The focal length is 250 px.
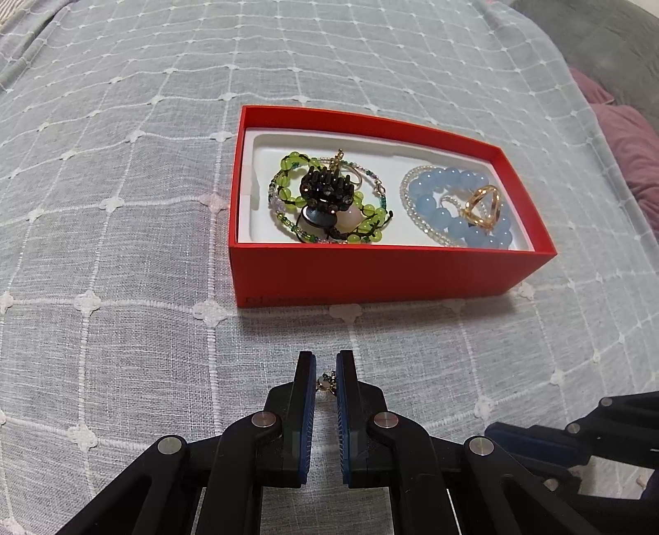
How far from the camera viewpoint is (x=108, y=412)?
10.2 centimetres

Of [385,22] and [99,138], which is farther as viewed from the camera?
[385,22]

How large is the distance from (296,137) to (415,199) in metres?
0.074

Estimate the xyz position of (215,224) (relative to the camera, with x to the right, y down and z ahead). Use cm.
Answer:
(-6.7, -3.0, 16.5)

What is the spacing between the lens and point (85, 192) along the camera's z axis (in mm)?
154

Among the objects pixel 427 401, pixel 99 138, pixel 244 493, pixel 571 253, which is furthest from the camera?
pixel 571 253

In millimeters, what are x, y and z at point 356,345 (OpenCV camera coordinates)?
(13, 35, 150)

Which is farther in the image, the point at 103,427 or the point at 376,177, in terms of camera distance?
the point at 376,177

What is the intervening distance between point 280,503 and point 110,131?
294 millimetres

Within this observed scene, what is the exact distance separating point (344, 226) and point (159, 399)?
117 millimetres

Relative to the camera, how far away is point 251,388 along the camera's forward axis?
0.128m

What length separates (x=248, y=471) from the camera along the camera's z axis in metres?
0.058

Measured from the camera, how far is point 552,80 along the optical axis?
39.9 centimetres

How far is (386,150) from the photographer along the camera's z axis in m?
0.169

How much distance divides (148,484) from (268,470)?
0.103 feet

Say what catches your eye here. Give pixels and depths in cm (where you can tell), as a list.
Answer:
- pink cushion (630, 144)
- grey bedspread (124, 255): 14.1 cm
- small earring (326, 383): 12.6 cm
- red box (371, 272): 13.1 cm

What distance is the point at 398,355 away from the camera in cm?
15.2

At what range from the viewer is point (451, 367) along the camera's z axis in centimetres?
15.5
